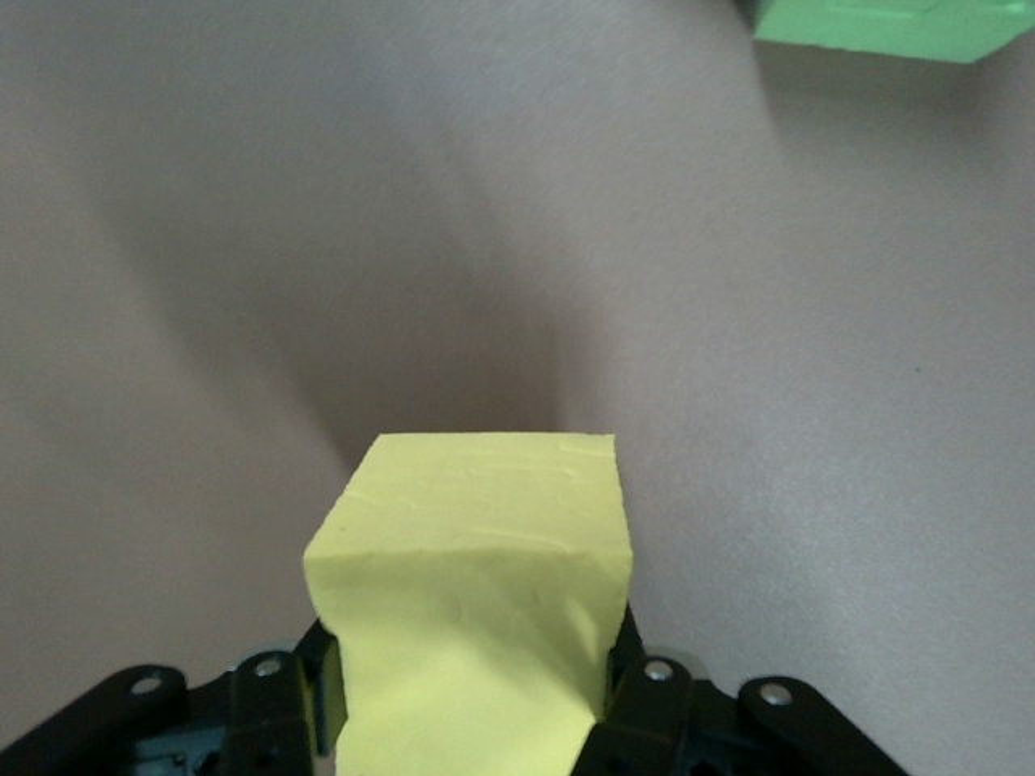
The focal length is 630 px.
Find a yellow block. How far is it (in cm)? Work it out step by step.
Position in the image: (469, 561)
Endpoints: (314, 604), (625, 604)
Apparent size = 625 - 314 = 311 px
Physical size ≈ 6.1 cm
Depth = focal length × physical size / apparent size = 630 × 6.1 / 311 = 12.4 cm
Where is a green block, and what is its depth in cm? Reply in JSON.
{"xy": [954, 31], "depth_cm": 15.6}
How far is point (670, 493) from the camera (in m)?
0.212
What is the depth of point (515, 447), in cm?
16.1
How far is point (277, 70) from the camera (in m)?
0.193
